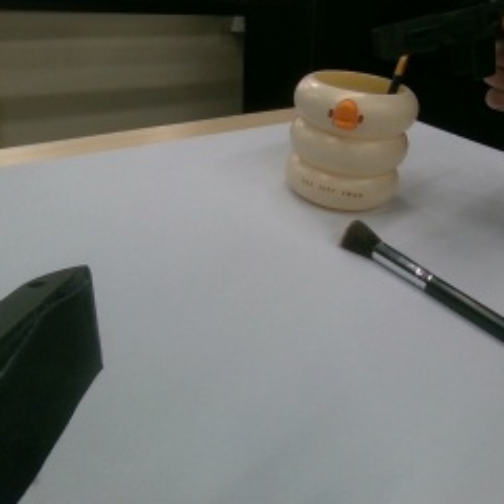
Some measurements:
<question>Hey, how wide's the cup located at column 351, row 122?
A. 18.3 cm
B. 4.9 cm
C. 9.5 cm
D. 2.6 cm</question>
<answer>C. 9.5 cm</answer>
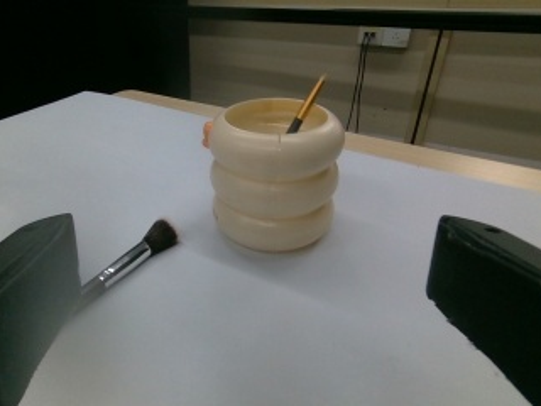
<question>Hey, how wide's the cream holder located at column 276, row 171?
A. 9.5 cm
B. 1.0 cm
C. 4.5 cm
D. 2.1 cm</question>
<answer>A. 9.5 cm</answer>
